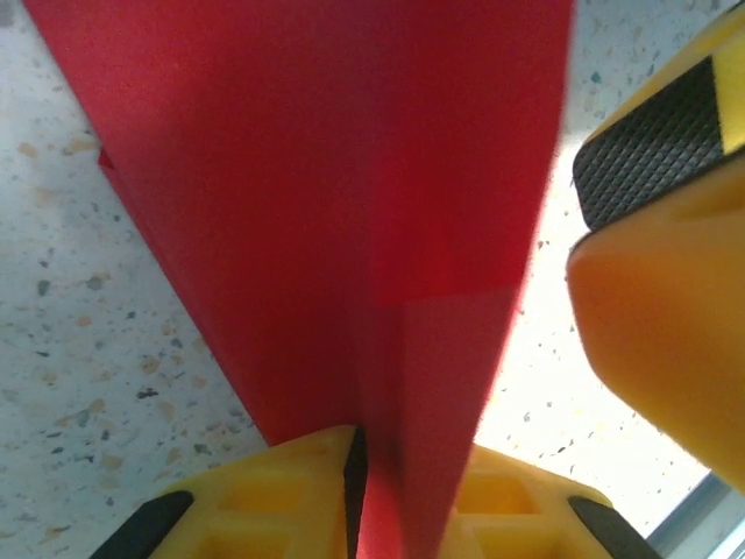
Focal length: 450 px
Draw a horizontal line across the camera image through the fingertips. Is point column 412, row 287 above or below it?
Point column 412, row 287 appears above the fingertips in the camera image.
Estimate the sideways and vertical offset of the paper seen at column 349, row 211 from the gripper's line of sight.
Shift 0.5 centimeters to the left and 4.8 centimeters up.
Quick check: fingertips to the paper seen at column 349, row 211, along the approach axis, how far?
0.7 centimeters along the approach axis.
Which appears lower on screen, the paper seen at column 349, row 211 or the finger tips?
The finger tips are lower in the photo.
